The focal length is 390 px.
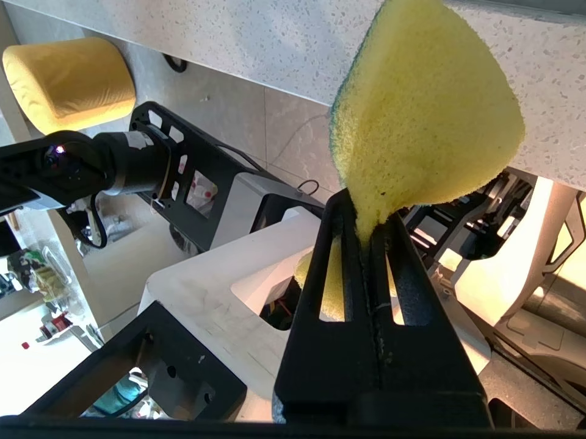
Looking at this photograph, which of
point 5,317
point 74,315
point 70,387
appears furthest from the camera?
point 5,317

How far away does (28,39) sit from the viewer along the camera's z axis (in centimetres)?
284.6

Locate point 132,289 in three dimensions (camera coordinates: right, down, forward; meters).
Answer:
(-0.662, 0.290, 1.676)

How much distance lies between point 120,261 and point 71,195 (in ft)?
4.554

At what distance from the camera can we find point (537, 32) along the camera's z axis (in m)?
0.232

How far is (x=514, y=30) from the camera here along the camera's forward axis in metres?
0.240

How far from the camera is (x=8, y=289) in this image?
3.672 metres

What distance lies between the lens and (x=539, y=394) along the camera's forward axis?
0.364 m

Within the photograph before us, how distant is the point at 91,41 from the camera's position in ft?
6.913

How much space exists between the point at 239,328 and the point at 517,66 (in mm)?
261

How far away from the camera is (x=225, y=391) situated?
0.247 m

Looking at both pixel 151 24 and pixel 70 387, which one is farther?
pixel 151 24

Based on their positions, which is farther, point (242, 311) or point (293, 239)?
point (293, 239)

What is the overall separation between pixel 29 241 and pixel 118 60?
1.087 m

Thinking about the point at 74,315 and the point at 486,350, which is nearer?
the point at 486,350

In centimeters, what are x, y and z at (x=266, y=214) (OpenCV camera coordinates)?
(-3.4, -0.6, 50.8)

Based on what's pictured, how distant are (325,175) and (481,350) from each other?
124.7cm

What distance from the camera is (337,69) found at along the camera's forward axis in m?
0.340

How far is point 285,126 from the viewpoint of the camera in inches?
64.32

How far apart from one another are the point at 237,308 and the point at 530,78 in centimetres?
26.0

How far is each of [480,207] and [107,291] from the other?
1400 millimetres

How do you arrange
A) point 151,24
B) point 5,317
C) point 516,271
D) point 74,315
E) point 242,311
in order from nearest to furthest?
point 242,311 → point 151,24 → point 516,271 → point 74,315 → point 5,317

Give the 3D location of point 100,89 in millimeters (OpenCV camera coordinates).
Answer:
(-976, -659, 2067)
